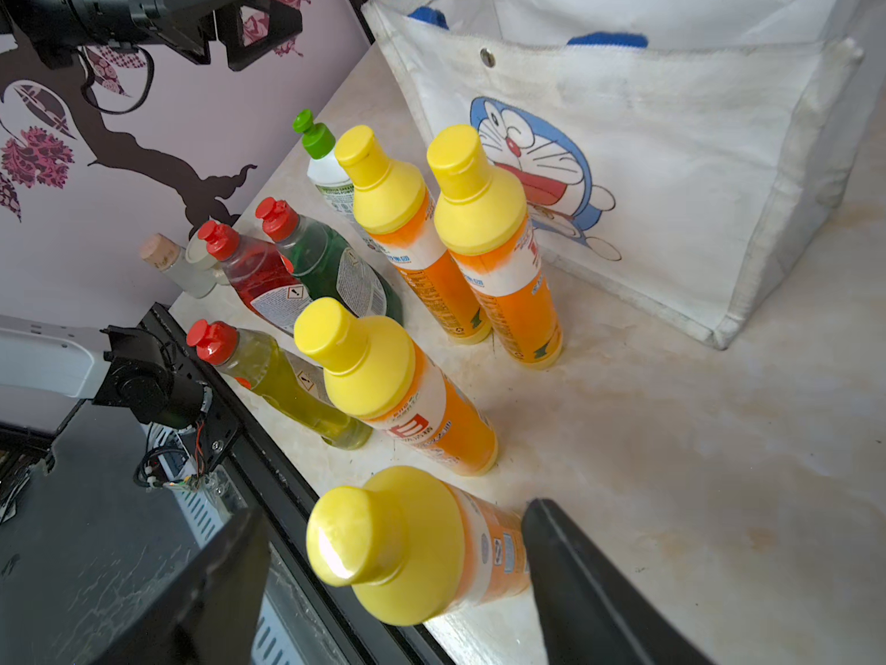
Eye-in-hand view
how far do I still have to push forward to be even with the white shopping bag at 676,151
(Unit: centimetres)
15.7 centimetres
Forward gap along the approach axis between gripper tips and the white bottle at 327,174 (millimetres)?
362 millimetres
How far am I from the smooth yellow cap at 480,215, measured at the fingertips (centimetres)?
15.6 centimetres
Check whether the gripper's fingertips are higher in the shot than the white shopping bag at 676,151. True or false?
false
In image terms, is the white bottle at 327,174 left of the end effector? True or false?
true
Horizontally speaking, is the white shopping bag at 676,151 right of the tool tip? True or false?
true
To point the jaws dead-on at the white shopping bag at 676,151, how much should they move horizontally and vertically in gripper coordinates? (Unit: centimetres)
14.8 centimetres right, then 6.5 centimetres up
